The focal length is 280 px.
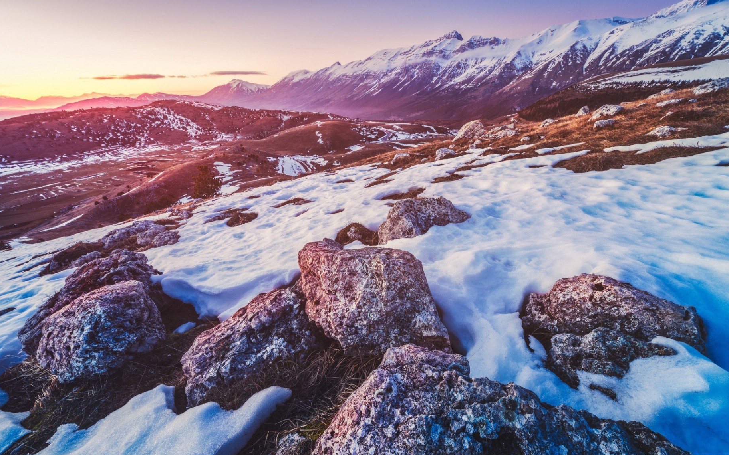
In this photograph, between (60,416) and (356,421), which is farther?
(60,416)

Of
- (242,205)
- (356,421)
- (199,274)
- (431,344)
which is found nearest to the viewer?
(356,421)

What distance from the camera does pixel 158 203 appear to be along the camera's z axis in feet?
183

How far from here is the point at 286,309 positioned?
524 centimetres

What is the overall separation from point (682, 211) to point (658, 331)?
616 cm

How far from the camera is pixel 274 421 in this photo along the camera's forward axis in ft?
13.0

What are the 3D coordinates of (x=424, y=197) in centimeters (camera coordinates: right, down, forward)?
(208, -105, 956)

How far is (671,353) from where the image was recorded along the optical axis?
3.65 meters

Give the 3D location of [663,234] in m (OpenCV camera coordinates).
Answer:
(7.23, 0.18, 6.67)

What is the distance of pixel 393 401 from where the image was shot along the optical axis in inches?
118

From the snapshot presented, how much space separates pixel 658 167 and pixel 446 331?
40.1 ft

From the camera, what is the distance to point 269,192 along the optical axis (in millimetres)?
22649

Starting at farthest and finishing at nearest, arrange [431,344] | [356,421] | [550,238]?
[550,238] > [431,344] > [356,421]

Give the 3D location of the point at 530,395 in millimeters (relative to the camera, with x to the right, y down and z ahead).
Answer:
(1734, 1755, 2919)

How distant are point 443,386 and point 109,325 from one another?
6.33 meters

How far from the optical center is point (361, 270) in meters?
5.05

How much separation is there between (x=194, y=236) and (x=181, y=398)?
10.9m

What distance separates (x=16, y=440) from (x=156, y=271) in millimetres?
4860

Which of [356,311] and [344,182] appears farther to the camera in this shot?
[344,182]

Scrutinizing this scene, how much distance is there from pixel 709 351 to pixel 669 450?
270 cm

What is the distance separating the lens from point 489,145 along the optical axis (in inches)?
839

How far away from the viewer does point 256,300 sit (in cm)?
572

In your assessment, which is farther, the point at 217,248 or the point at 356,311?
the point at 217,248
